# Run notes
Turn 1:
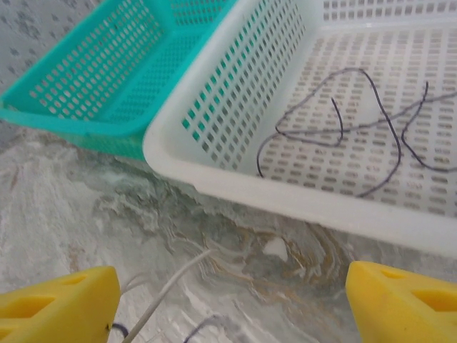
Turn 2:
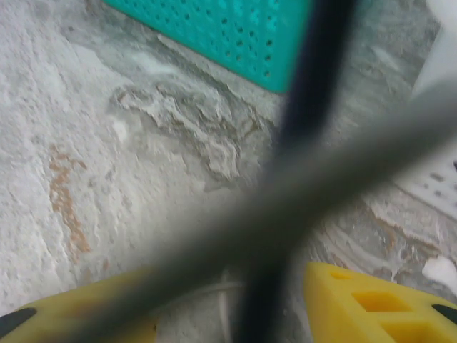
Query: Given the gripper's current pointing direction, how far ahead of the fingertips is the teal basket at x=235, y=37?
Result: approx. 4.8 inches
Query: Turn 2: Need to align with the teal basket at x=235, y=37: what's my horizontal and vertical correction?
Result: right: 0.1 inches, up: 2.9 inches
